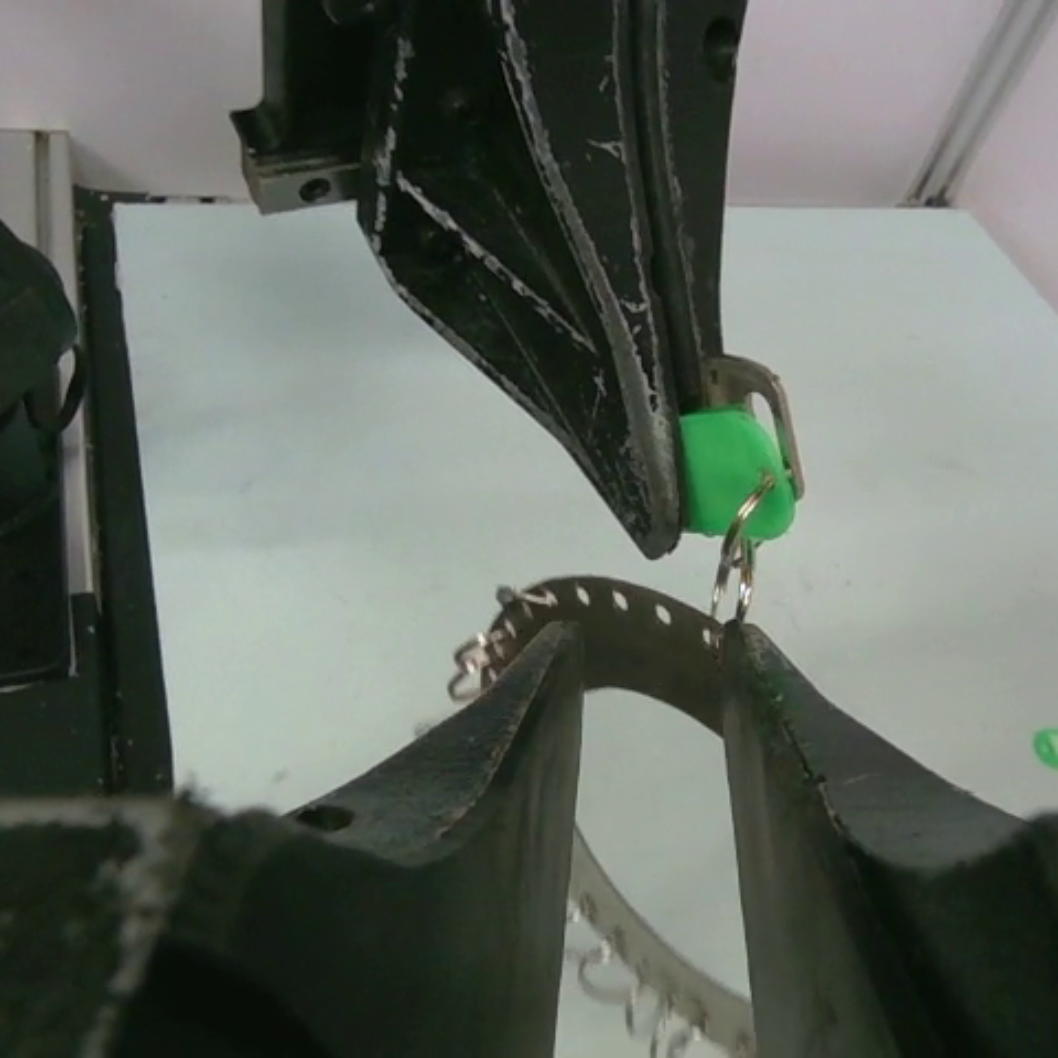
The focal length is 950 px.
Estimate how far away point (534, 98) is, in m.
0.131
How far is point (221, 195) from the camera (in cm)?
68.5
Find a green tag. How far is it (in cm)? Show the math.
Pixel: (728, 441)
Edges: (687, 478), (788, 471)
Apparent span = √((788 − 687)² + (478 − 471)²) = 101 px
Physical span ≈ 1.7 cm
Depth = focal length × physical span ÷ apparent span = 950 × 1.7 ÷ 101 = 16.0 cm
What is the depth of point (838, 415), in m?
0.643
